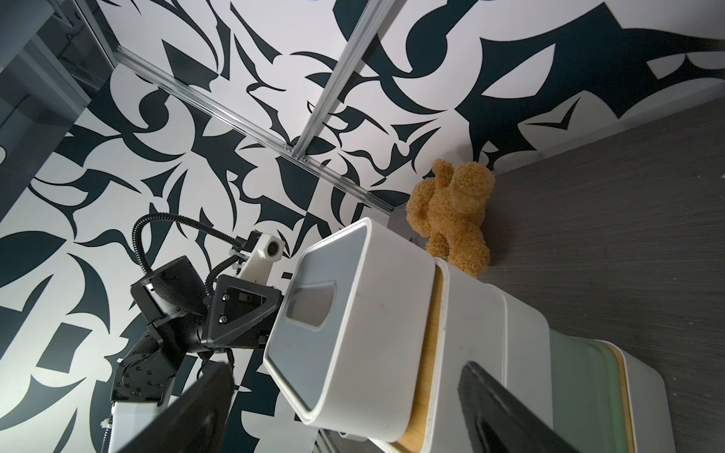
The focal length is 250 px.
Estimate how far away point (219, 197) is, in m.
0.77
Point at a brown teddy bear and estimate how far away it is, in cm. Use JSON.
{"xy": [436, 222], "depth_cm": 59.0}
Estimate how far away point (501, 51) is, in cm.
39.8
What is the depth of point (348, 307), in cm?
13.5
